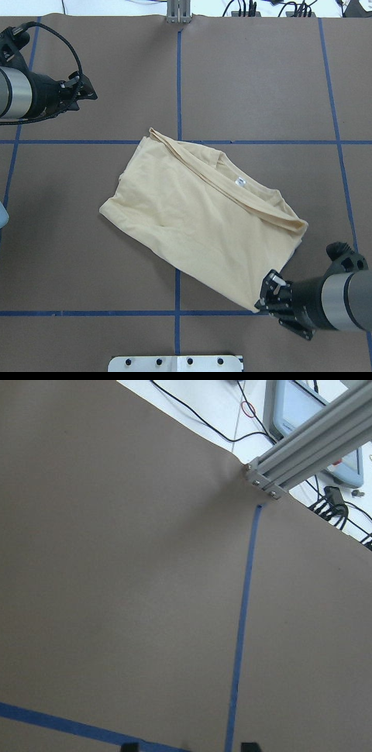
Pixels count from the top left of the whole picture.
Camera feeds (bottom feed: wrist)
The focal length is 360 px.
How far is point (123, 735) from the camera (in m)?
0.33
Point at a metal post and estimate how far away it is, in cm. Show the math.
Location: (320, 434)
Opposite edges: (321, 410), (347, 452)
Span in pixels = sqrt((347 - 321)**2 + (452 - 410)**2) = 49 px
Actual span ~ 6.1 cm
Distance = focal length * actual span / span in pixels = 360 * 6.1 / 49 = 44.8 cm
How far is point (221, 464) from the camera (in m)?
0.52
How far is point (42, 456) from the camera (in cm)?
37.4
